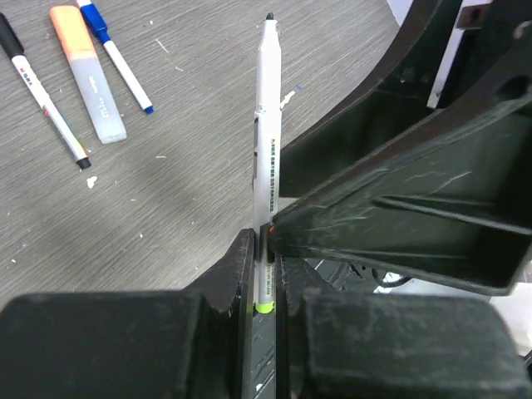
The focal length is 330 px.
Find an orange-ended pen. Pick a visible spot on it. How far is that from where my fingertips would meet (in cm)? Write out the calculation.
Where the fingertips would meet: pixel (261, 237), depth ≈ 14.9 cm
Orange-ended pen: pixel (69, 24), depth ≈ 26.9 cm
Forward = object depth - fingertip depth = 26.9 - 14.9 = 12.0 cm
Right of the fingertips ≈ -16.3 cm
Down from the fingertips ≈ -16.5 cm
Straight-line distance = sqrt(forward^2 + right^2 + down^2) = sqrt(12.0^2 + (-16.3)^2 + (-16.5)^2) = 26.1 cm
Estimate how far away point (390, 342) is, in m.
0.032
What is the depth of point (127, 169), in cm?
29.6
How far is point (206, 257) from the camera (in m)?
0.324
